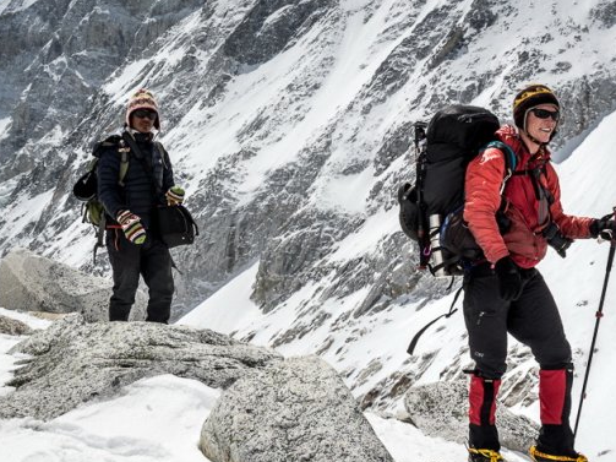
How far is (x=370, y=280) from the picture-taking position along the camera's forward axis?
217 ft

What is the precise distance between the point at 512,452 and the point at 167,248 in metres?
4.48

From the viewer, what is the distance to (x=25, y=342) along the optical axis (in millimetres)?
9552

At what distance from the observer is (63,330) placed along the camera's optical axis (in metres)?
9.32

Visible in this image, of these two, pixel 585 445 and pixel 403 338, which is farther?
pixel 403 338

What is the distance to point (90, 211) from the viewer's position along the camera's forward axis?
9.72 metres

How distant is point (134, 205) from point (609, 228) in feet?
17.6

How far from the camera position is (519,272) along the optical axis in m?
6.47

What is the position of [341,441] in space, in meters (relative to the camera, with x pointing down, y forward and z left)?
(1.42, 5.54, -0.22)

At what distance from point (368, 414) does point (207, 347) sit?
7.35 ft

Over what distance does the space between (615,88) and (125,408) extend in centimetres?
6319

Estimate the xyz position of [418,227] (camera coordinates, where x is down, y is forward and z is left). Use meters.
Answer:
(-0.04, 6.99, -0.95)

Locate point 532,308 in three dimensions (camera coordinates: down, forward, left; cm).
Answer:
(61, 661, -180)

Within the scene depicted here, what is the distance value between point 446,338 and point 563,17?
47497 mm

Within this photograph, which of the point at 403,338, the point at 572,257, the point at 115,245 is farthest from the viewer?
the point at 403,338

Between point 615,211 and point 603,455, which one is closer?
point 615,211

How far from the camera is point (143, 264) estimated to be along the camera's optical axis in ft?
31.8

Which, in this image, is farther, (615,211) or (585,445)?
(585,445)

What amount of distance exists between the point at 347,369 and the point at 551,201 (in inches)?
1795

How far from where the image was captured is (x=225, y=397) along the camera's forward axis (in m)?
6.10

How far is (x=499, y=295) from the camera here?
642 centimetres

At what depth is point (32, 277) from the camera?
17.7 m

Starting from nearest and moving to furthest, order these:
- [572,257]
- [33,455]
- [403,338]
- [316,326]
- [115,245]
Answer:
[33,455]
[115,245]
[572,257]
[403,338]
[316,326]
